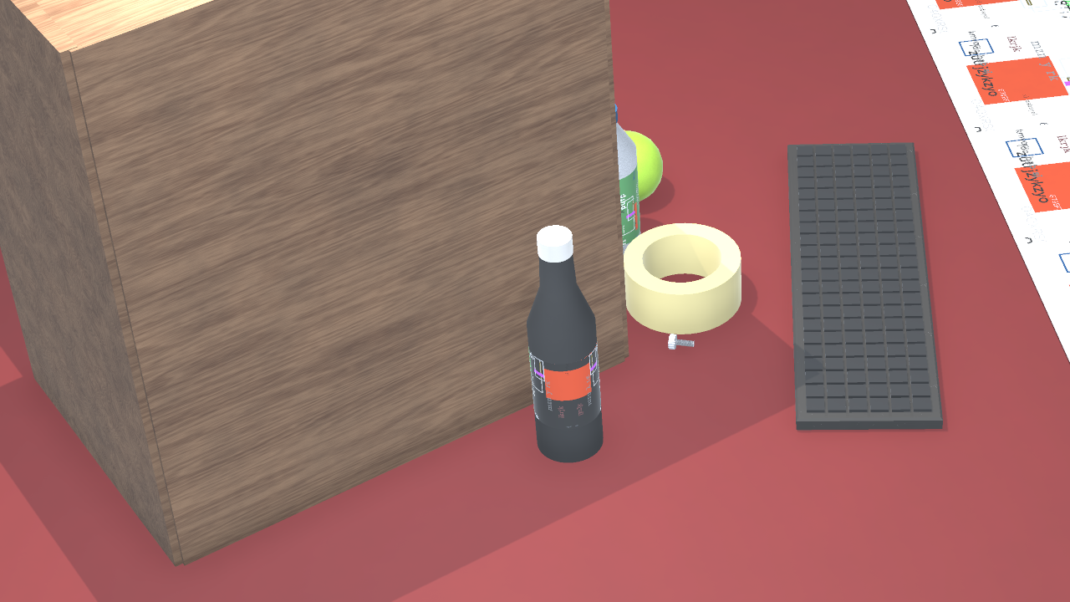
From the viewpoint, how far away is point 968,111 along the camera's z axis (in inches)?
152.70

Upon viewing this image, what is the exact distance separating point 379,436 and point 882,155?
65.5cm

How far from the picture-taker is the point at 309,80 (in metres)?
1.862

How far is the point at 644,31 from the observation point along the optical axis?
268.3cm

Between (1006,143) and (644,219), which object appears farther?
(1006,143)

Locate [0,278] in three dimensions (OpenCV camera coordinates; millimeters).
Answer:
(-540, -23, 2399)

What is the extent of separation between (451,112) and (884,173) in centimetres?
61.8

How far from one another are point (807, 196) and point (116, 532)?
2.531 ft

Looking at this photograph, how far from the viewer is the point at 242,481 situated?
2040mm

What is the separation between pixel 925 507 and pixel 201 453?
62.1cm

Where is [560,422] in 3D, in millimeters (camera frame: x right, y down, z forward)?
(22, 107, 2095)

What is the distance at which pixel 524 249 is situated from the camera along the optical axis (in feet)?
6.836

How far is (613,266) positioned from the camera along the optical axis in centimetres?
215.6

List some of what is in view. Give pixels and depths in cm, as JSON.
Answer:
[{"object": "bottle", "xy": [563, 356], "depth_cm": 204.7}]

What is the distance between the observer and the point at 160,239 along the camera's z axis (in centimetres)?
186.1

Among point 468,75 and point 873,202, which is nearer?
point 468,75

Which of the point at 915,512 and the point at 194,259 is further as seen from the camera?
the point at 915,512

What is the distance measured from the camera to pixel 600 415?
2119 mm
